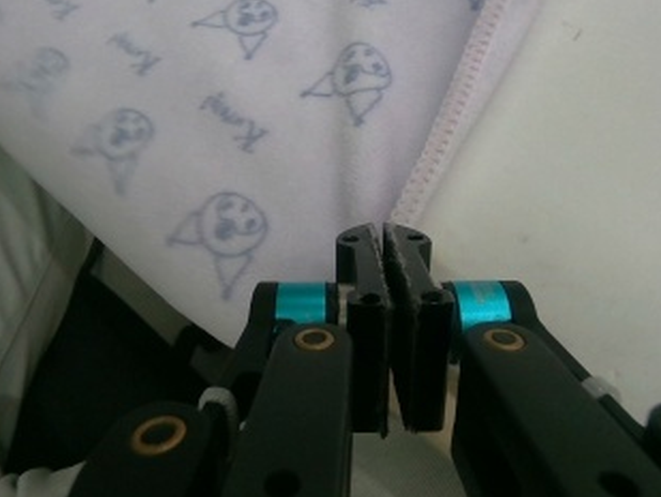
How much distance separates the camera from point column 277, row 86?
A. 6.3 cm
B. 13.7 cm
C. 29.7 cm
B
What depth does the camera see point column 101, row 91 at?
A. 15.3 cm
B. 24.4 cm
A
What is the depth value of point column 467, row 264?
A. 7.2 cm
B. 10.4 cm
B
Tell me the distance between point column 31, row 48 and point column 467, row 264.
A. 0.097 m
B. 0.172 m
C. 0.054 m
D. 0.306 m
B
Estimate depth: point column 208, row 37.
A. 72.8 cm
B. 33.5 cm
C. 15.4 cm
C
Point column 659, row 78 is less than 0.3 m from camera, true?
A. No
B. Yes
B
